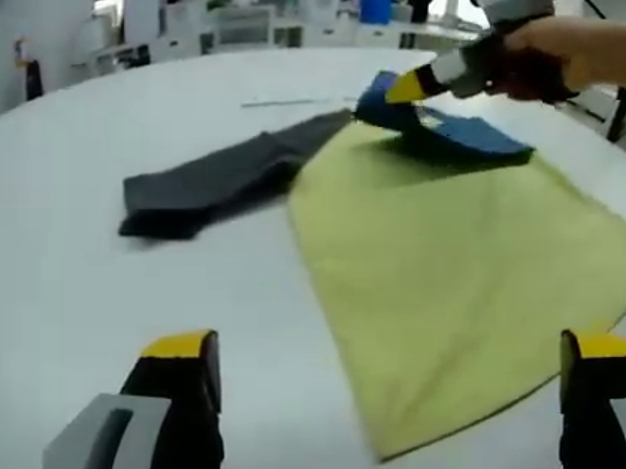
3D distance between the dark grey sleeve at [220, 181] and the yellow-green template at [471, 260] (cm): 25.0
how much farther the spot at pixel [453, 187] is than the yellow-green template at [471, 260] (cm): 7.8
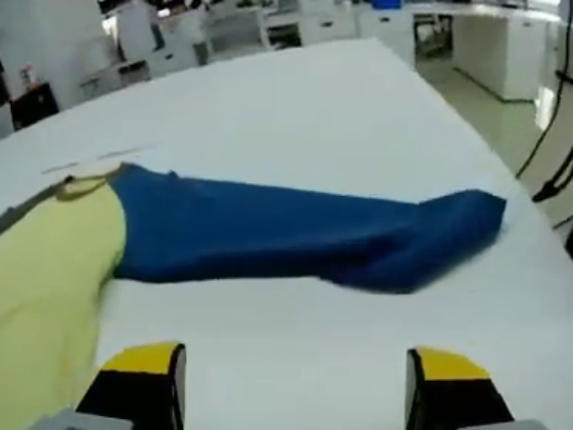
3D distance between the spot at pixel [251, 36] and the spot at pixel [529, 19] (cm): 219.2
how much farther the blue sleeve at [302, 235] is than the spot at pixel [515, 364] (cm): 10.4
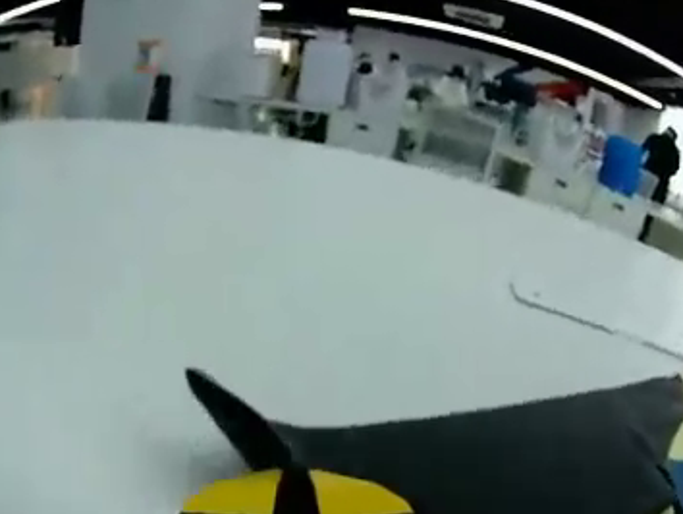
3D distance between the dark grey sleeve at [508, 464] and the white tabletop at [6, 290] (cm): 39.5
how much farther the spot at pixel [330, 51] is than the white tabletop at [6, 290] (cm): 192.6
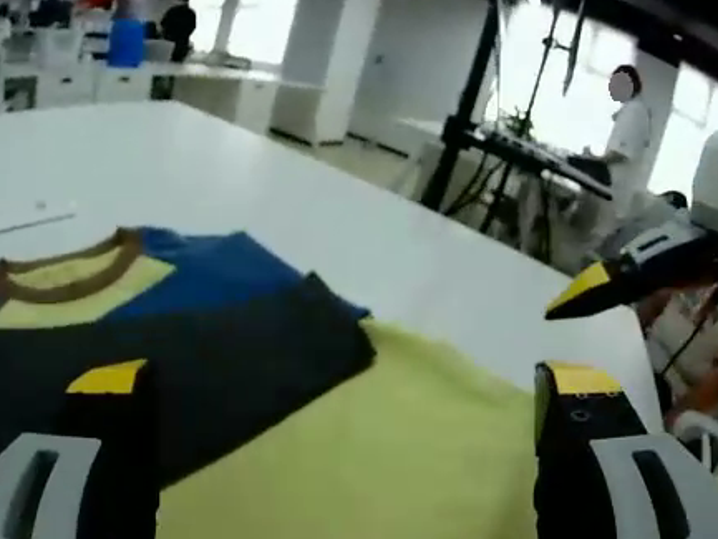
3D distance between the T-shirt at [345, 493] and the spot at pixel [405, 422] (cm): 6.2
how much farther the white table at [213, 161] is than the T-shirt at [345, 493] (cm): 33.9
